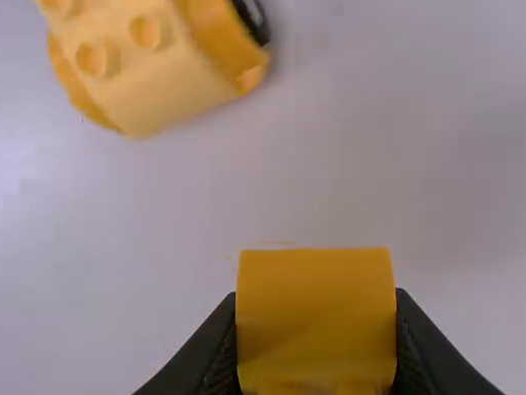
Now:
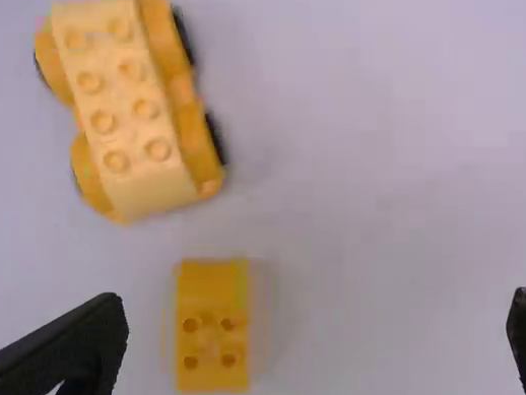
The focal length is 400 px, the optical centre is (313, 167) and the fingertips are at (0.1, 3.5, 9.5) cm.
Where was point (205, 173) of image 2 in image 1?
[237, 58]
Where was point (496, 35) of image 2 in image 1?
out of view
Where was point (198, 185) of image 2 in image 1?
[231, 80]
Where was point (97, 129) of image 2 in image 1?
[56, 10]
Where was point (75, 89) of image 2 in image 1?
out of view
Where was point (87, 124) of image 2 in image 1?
[39, 4]
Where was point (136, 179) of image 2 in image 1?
[130, 83]
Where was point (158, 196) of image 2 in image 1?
[170, 99]
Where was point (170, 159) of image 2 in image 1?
[172, 46]
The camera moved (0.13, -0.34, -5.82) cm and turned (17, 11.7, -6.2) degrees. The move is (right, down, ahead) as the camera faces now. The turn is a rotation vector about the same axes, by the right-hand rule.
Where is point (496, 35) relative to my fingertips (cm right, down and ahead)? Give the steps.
Match in image 1: out of view, so can't triangulate
Depth ≈ 21.3 cm
Right of the camera ≈ 9.9 cm
Down from the camera ≈ -7.1 cm
Offset = (right, down, depth) - fingertips = (9.9, -7.1, 21.3) - (0.1, 3.5, 9.5) = (9.8, -10.6, 11.8) cm
Is that point where the fingertips would close? no
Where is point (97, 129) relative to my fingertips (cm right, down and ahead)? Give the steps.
Match in image 1: (56, 10)
Lens distortion: small
Corrected for the turn = (56, 10) rotated by (-17, -11.7, 6.2) degrees = (-34, 89)
Disparity in x = -34 - 97 = -131 px
Pixels from centre = -34 - 313 = -347 px
Depth = (focal length * move right - pixels from centre * move ahead) / disparity = (400 * 0.13 - (-347) * (-5.82)) / (-131) = (52 - 2019.54) / (-131) = -1967.54 / (-131) = 15.0 cm
Right of the camera = (x - centre x) * depth / focal length = (97 - 313) * 15.0 / 400 = -8.1 cm
Down from the camera = (y - centre y) * depth / focal length = (129 - 167) * 15.0 / 400 = -1.4 cm
Offset = (right, down, depth) - fingertips = (-8.1, -1.4, 15.0) - (0.1, 3.5, 9.5) = (-8.2, -4.9, 5.5) cm
Is that point where the fingertips would close? no
